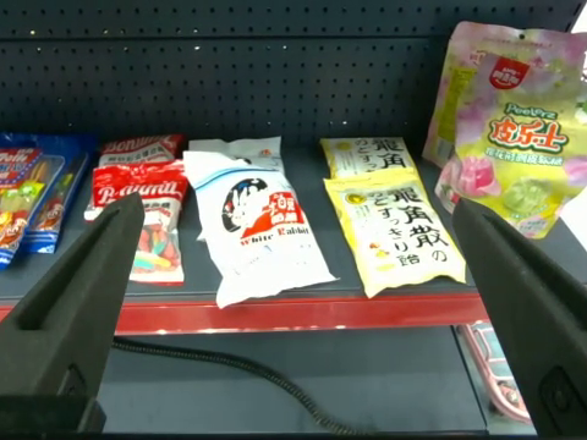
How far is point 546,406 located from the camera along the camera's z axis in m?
0.088

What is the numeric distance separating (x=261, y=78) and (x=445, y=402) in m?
0.614

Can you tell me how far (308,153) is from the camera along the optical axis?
605mm

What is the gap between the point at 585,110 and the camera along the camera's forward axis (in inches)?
16.70

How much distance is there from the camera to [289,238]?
1.434 ft

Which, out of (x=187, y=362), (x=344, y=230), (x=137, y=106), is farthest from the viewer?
(x=187, y=362)

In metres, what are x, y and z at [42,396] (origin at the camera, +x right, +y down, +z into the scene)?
(-0.040, 0.029, 0.063)

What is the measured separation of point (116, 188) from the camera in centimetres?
49.6

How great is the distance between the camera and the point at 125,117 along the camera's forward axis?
22.87 inches

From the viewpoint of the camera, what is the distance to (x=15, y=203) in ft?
1.544

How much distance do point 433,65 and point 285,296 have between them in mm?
370

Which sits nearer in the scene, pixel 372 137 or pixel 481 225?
pixel 481 225

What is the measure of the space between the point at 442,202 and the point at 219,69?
34.5 cm

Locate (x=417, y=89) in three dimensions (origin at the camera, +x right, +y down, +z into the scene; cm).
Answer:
(17.3, -18.1, 57.7)

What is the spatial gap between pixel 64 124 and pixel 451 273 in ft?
1.847

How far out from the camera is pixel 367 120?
60.5 centimetres

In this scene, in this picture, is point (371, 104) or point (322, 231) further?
point (371, 104)

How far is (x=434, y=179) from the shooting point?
1.916 feet

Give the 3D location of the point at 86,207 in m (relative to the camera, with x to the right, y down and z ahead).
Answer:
(-0.266, -0.016, 0.508)

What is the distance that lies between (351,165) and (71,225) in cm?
37.1

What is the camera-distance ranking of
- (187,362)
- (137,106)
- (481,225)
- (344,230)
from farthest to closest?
(187,362)
(137,106)
(344,230)
(481,225)

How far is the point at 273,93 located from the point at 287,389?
1.606 feet

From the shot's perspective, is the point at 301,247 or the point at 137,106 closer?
the point at 301,247
